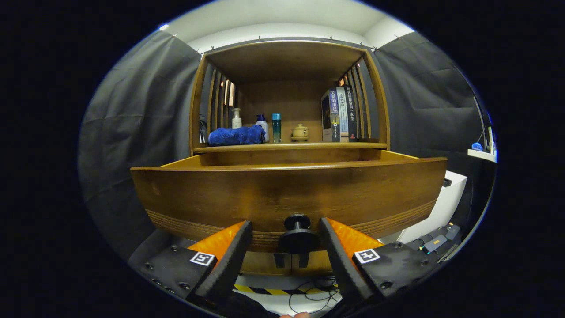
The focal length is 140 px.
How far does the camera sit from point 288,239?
11.8 centimetres

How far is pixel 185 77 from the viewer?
0.799 metres

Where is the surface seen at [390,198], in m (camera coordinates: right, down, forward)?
(0.143, 0.059, 0.150)

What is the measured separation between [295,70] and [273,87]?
0.175 m

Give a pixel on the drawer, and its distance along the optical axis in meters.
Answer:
(288, 194), 0.147 meters

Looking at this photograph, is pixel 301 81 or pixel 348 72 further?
pixel 301 81

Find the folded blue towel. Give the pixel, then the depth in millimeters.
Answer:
(236,135), 418 millimeters

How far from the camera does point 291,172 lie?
14.2 cm

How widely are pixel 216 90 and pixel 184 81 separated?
85.0 cm

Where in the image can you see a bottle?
(263, 126)

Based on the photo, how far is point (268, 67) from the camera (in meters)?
0.503

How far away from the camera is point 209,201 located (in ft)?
0.491

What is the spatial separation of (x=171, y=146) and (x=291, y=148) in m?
0.998

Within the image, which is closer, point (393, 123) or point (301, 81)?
point (301, 81)

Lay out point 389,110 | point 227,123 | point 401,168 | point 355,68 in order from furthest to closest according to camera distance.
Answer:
1. point 389,110
2. point 227,123
3. point 355,68
4. point 401,168

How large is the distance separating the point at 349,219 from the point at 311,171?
9.3 centimetres

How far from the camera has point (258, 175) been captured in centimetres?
14.3

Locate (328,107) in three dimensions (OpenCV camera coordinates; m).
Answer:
(0.174, -0.248, 0.533)

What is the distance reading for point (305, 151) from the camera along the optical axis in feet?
1.322

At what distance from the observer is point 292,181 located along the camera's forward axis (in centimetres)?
14.4
